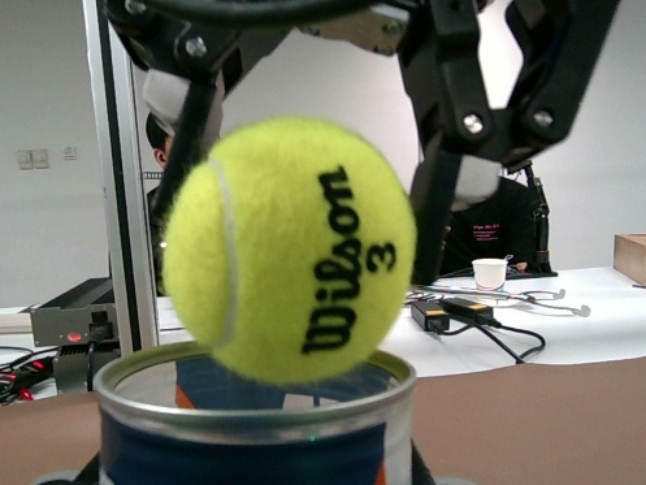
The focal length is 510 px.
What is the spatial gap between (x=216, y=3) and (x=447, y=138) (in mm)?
80

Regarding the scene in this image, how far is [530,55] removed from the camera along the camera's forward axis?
171 mm

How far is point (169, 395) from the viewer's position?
13.5cm

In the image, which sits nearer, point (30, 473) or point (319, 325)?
point (319, 325)

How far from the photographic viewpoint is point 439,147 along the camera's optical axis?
0.522ft

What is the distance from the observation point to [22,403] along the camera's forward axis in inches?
23.23

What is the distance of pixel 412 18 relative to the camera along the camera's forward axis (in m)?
0.162

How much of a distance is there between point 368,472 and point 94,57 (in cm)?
54.5

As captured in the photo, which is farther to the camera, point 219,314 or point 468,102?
point 468,102

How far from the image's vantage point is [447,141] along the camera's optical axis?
159mm

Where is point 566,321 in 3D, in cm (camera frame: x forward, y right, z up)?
(90.6, 43.1, -14.2)

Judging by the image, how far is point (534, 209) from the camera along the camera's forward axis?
1.401 m

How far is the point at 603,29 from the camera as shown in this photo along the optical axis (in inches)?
6.05

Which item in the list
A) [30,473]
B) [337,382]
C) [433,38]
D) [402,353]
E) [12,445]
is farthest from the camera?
[402,353]

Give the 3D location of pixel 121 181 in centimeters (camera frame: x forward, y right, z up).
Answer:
(53.7, -21.8, 6.6)

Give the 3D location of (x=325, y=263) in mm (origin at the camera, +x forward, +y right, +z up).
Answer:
(84, 0, -4)

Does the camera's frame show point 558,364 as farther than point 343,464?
Yes

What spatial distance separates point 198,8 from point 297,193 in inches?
2.28

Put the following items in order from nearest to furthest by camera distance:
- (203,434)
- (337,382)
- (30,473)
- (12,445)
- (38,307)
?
1. (203,434)
2. (337,382)
3. (30,473)
4. (12,445)
5. (38,307)

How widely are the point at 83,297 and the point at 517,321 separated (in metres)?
0.730

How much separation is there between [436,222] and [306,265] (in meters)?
0.084

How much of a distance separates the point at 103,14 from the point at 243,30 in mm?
484

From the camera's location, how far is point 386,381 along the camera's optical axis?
12.5cm
